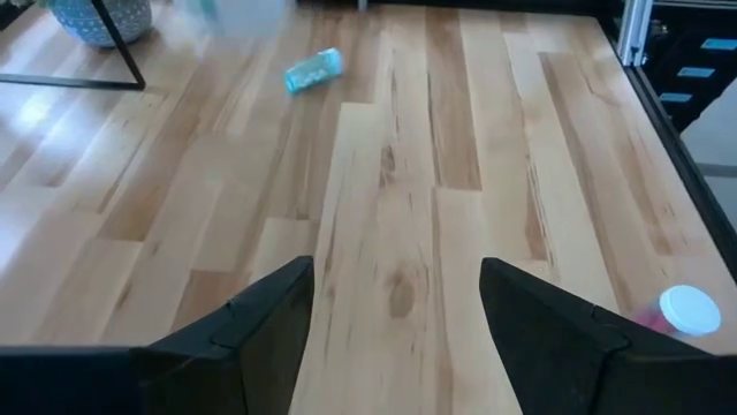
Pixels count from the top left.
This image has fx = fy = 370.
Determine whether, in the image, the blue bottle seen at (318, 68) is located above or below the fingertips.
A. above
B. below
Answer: A
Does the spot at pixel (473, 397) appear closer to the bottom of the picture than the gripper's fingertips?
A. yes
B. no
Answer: A
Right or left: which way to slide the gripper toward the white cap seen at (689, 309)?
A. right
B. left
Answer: A
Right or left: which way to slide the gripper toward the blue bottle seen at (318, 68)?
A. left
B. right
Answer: A
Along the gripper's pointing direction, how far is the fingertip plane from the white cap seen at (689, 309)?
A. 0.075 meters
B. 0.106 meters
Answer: A
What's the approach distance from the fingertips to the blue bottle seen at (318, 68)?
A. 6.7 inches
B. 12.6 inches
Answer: B
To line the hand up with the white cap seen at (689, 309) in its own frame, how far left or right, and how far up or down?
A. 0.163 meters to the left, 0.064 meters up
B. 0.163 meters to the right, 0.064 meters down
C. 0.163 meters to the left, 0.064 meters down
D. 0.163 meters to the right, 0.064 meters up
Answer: B
